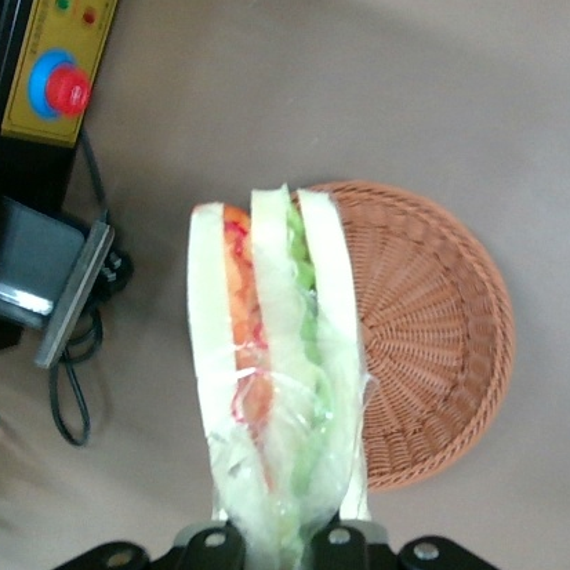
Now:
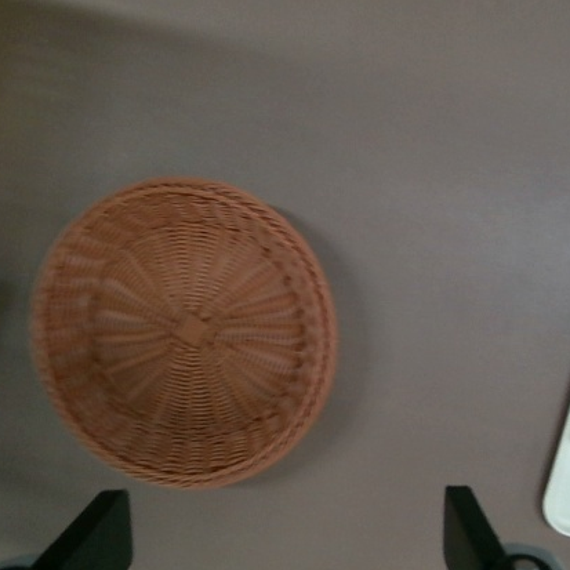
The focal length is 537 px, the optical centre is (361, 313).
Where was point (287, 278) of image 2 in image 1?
[461, 300]
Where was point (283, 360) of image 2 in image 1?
[438, 380]
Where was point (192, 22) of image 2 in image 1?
[415, 9]
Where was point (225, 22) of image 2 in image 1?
[451, 16]
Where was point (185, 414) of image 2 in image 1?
hidden
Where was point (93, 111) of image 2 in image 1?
[290, 87]
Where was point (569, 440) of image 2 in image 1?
out of view
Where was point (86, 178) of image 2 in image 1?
[270, 157]
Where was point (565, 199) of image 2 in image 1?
out of view
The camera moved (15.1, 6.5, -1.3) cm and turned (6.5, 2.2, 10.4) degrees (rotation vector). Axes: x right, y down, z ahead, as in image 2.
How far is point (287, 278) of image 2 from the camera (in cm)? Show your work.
In image 1: (461, 300)
Lens distortion: small
Corrected for the turn = (461, 300) rotated by (-6.5, -2.2, -10.4) degrees = (442, 345)
Shift in x = 442 - 287 = 155 px
Pixels from centre = 442 - 361 = 81 px
Depth = (focal length * move right - pixels from centre * move ahead) / shift = (537 * 15.1 - 81 * (-1.3)) / 155 = (8108.7 - (-105.3)) / 155 = 8214 / 155 = 53.0 cm
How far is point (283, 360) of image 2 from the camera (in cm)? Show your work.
In image 1: (438, 380)
Lens distortion: small
Corrected for the turn = (438, 380) rotated by (-6.5, -2.2, -10.4) degrees = (435, 429)
Shift in x = 435 - 283 = 152 px
Pixels from centre = 435 - 361 = 74 px
Depth = (focal length * move right - pixels from centre * move ahead) / shift = (537 * 15.1 - 74 * (-1.3)) / 152 = (8108.7 - (-96.2)) / 152 = 8204.9 / 152 = 54.0 cm
